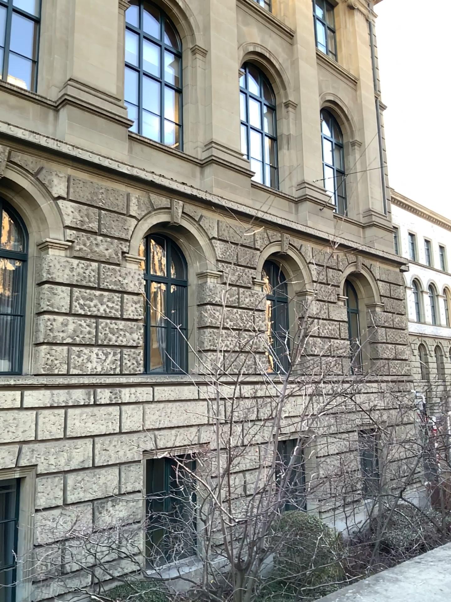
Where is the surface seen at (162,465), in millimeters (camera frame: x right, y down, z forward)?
(-314, 861, 2512)

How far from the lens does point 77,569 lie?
2.29 meters

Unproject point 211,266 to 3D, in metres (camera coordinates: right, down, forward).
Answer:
(-0.06, -0.12, 2.15)

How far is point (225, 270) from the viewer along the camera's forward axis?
2.16m

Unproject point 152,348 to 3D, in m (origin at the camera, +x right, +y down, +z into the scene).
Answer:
(-0.36, 0.27, 2.52)

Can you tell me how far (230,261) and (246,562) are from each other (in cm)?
122

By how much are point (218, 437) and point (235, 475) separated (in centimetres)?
34

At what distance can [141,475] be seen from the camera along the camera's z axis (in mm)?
2512

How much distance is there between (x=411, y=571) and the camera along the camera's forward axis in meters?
1.99

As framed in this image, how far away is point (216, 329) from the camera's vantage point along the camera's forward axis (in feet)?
7.04

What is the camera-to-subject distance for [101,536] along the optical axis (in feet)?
7.71

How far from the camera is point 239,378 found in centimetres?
194

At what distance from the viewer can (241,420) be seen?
6.74ft

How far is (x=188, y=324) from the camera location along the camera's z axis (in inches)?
84.8
